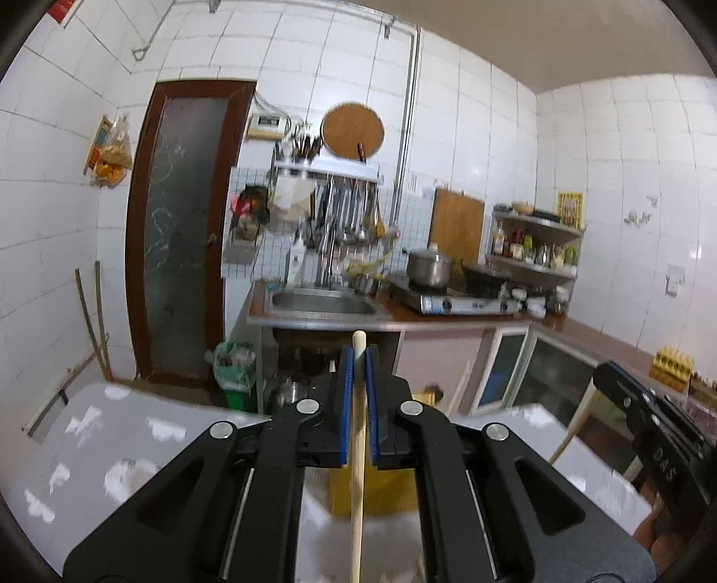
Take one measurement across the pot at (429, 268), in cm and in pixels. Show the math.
True size ≈ 22.4 cm
Edges: (407, 262), (451, 267)
Size in pixels = √((451 - 407)² + (267 - 262)²) = 44 px
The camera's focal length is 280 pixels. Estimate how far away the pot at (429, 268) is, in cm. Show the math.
Depth = focal length · true size / size in pixels = 280 · 22.4 / 44 = 142.5 cm
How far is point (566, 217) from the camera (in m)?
1.65
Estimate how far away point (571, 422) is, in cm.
102.0
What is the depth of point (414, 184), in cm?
158.5
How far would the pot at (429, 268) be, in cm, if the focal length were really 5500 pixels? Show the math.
Depth = focal length · true size / size in pixels = 5500 · 22.4 / 44 = 2800.0 cm
